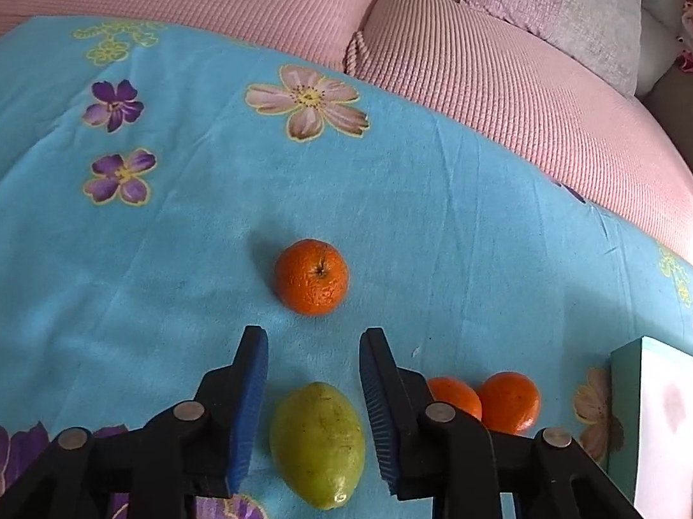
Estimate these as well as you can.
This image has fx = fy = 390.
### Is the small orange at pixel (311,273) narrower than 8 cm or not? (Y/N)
Y

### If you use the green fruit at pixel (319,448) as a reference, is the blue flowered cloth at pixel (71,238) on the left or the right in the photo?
left

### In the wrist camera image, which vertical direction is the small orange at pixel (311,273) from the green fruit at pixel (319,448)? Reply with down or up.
up

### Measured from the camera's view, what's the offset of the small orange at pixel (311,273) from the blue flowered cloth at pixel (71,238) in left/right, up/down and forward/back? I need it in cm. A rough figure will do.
12 cm right / 2 cm down / 0 cm forward

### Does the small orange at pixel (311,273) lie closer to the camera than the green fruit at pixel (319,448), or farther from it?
farther

